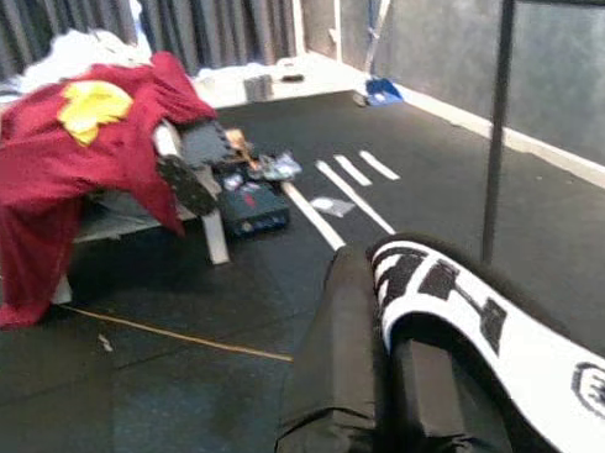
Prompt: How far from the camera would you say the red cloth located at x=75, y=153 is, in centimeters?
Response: Approximately 123.9 cm.

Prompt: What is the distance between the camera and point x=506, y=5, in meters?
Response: Estimated at 0.863 m.

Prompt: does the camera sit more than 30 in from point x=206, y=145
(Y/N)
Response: Y.

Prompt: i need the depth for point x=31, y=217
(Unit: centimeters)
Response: Close to 117.1 cm.

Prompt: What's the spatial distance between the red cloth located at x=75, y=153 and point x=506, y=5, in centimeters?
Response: Somewhere around 101.8 cm.

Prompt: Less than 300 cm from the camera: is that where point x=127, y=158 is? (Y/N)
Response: Y.

